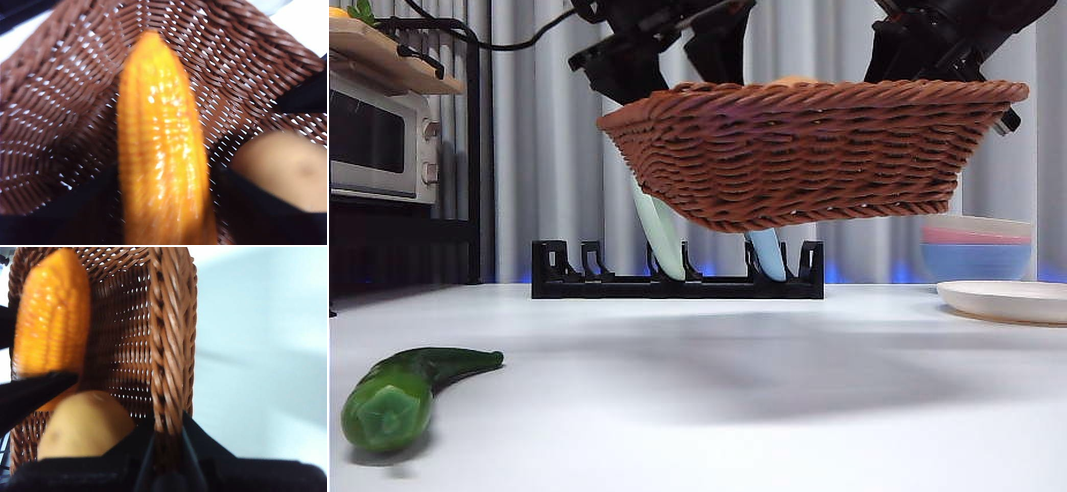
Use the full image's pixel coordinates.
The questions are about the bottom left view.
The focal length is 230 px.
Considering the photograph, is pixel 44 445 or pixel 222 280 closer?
pixel 44 445

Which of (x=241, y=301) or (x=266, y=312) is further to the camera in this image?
(x=241, y=301)

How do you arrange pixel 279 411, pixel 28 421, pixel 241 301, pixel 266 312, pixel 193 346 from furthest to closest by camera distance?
1. pixel 241 301
2. pixel 266 312
3. pixel 279 411
4. pixel 28 421
5. pixel 193 346

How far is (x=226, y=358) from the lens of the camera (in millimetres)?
294

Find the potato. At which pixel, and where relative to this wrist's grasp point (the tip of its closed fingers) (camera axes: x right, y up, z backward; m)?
(84,425), offset (-0.044, -0.005, 0.011)

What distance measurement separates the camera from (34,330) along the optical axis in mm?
160

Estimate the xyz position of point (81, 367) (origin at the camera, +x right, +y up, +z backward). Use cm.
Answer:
(-7.0, 0.1, -18.8)

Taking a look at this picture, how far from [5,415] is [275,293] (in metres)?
0.285

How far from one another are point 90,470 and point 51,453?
0.080 metres

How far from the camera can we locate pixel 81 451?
0.116 metres

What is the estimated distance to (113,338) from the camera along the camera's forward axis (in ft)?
0.661

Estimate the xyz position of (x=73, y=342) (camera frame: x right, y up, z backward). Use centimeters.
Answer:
(-7.0, 1.9, -17.2)

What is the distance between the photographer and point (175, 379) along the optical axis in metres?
0.102

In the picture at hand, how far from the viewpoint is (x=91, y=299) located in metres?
0.222

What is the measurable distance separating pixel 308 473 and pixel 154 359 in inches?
2.80

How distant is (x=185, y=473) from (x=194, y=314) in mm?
80

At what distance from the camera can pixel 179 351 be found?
104 millimetres

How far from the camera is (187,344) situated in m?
0.111
